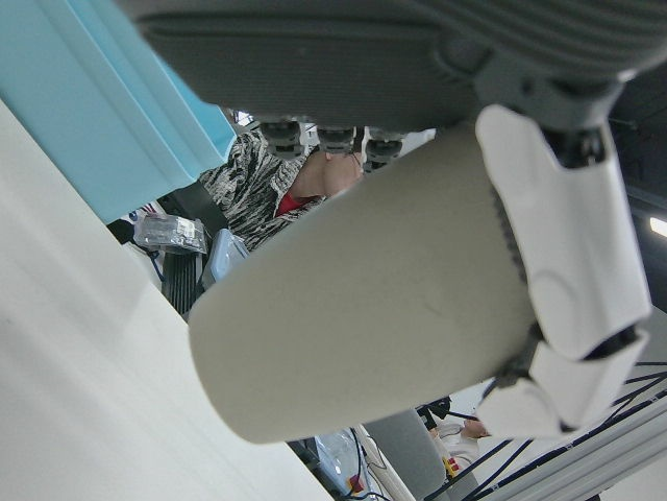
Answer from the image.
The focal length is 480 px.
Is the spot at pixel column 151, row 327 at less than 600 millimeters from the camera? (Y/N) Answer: Y
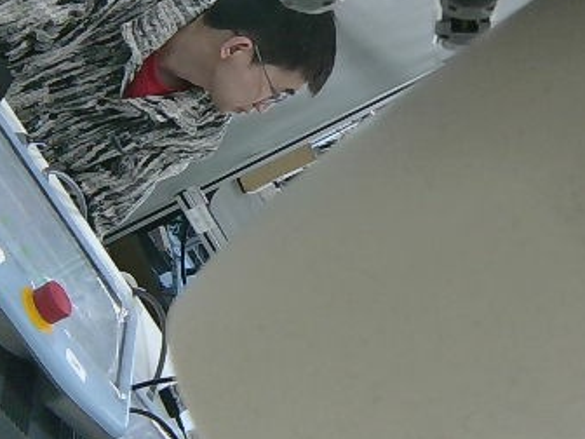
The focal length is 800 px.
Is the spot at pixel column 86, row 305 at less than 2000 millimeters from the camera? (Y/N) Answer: Y
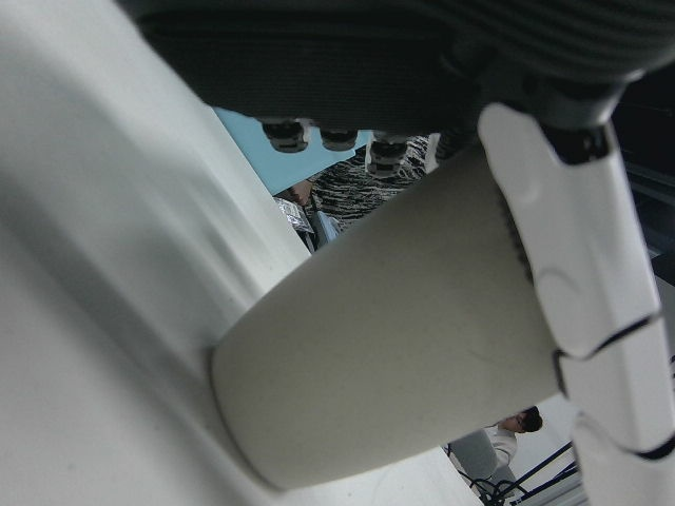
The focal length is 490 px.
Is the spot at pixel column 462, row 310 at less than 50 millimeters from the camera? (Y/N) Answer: N
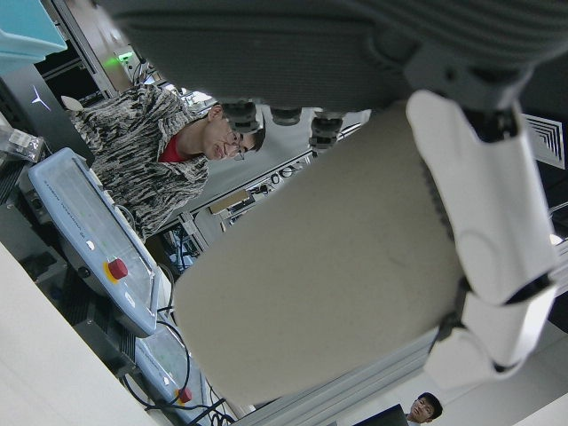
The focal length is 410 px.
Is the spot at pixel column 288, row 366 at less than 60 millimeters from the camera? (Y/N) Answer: N
